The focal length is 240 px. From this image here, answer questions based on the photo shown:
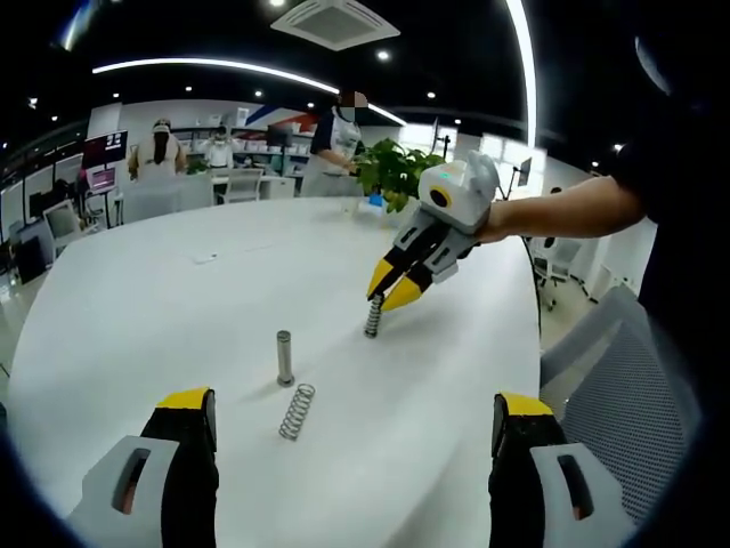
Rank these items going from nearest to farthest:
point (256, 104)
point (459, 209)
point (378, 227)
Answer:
point (459, 209)
point (378, 227)
point (256, 104)

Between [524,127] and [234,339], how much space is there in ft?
16.859

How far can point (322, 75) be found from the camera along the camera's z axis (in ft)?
11.038

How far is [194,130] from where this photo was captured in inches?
118.99

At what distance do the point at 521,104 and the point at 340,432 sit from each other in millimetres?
4791

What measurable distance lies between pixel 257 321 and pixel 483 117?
5.089m

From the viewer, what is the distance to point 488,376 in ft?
0.791

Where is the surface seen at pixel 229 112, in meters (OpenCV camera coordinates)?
(-2.608, -3.392, 3.399)

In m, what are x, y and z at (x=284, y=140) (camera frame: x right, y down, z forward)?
(-1.224, -2.279, 3.278)

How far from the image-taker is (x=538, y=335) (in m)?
0.331

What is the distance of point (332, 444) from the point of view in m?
0.155

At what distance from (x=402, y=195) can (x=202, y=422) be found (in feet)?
2.711

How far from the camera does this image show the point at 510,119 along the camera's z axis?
305.7cm

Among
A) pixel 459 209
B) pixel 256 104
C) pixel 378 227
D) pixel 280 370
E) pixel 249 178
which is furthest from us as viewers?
pixel 256 104

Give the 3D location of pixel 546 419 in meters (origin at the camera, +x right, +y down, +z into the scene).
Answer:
(0.076, 0.056, 0.064)

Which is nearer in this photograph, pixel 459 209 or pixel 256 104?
pixel 459 209

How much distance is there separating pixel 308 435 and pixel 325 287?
0.823ft

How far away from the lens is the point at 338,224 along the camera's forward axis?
2.557 feet

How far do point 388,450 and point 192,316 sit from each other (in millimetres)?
272

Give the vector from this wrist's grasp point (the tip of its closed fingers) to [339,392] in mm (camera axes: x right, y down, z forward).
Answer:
(-23, 42, 90)

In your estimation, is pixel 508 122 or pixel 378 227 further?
pixel 508 122

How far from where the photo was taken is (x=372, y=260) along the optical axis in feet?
1.710

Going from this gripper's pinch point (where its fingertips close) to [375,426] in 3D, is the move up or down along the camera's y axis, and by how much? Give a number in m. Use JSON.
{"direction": "down", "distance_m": 0.061}

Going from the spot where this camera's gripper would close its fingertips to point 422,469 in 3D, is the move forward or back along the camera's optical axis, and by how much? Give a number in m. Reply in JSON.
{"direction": "forward", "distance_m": 0.024}

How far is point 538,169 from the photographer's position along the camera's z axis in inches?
135.61

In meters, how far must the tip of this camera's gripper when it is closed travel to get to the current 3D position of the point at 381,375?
0.123
